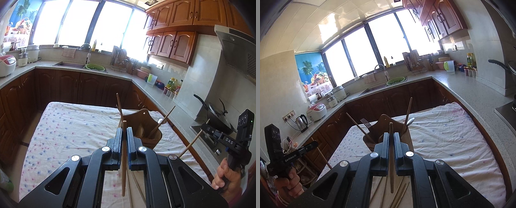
Quick one: depth of the table @ (67, 128)? Report lengths in centimeters. Digits only. 37.3
In this picture, how far from the camera is pixel (103, 116)? Report lengths in centimeters. Digits only. 52.3
Of the two, pixel (88, 127) and pixel (116, 78), which is closest to the camera? pixel (88, 127)
What distance is pixel (112, 160) from the camera at? Report lengths in centimeters. Digits only. 6.8
Give the 3D distance separating the table @ (67, 128) and pixel (116, 78). Report lengths in centimeters. Digits only. 104.3
190 centimeters: is pixel (154, 86) farther than that from the camera? (yes/no) No.
What distance is pixel (78, 75) from the camera at? Report lengths in centimeters. Digits only. 113.5
I'd like the distance from the camera to pixel (138, 23). Report lengths in centimeters. Digits only. 152.5
